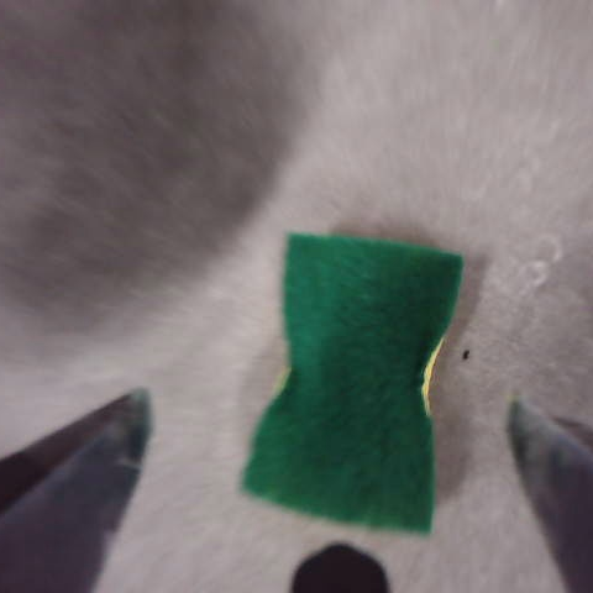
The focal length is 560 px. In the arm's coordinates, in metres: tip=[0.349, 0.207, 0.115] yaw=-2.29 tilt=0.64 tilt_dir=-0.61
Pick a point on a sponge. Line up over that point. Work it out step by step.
Sponge: pixel (358, 384)
Spot straight below the gripper: (344, 417)
Error right in the image: about 0.006 m
Error up in the image: about 0.012 m
Image right, in the arm's axes = (cos(yaw), sin(yaw)) = (cos(-2.29), sin(-2.29)) = (-0.659, -0.752)
Image up, in the arm's axes = (-sin(yaw), cos(yaw)) = (0.752, -0.659)
Move = error right * image right + error up * image up = 0.006 * (-0.659, -0.752) + 0.012 * (0.752, -0.659) = (0.005, -0.012) m
Target = tip + move = (0.349, 0.207) + (0.005, -0.012) = (0.354, 0.195) m
Distance to move = sqrt(0.005^2 + (-0.012)^2) = 0.013 m
Lined up already (within 0.02 m)? 0.013 < 0.02, so yes
